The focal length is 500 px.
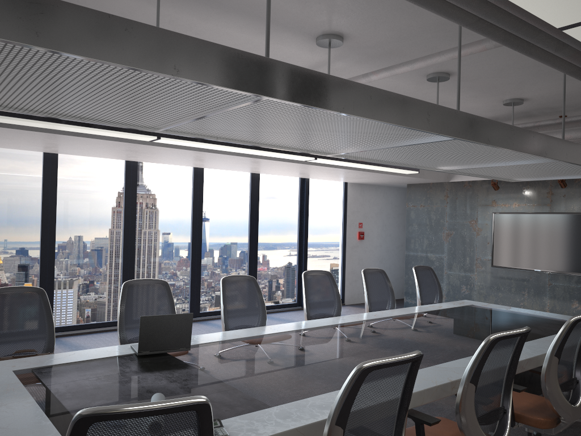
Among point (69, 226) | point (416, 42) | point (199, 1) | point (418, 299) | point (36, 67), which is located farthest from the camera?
point (69, 226)

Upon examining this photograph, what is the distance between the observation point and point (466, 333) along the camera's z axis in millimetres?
4446

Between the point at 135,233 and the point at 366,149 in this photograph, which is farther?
the point at 135,233

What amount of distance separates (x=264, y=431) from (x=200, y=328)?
228 inches

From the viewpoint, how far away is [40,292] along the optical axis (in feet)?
12.2

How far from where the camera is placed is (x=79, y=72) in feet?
7.19

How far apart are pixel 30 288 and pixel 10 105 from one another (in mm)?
1453

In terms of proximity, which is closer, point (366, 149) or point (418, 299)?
point (366, 149)

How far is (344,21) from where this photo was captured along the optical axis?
4.15 m

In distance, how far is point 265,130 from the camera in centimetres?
348

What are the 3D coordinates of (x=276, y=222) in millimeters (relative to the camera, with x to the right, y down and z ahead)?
(-272, 80, 9465)

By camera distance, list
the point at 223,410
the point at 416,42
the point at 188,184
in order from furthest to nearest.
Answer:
the point at 188,184
the point at 416,42
the point at 223,410

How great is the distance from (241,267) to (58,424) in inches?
265

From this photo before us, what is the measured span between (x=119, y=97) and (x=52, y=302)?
535cm

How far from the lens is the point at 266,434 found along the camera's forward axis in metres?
2.22

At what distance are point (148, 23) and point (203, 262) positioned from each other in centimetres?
487

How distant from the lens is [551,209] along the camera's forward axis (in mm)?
8063

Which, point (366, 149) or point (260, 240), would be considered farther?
point (260, 240)

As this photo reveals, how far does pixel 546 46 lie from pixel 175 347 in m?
3.10

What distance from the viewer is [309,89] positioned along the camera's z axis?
262 cm

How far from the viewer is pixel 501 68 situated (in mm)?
5267

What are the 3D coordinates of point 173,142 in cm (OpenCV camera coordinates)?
(-116, -75, 499)

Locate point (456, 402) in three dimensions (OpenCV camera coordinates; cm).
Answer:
(87, 96, 263)
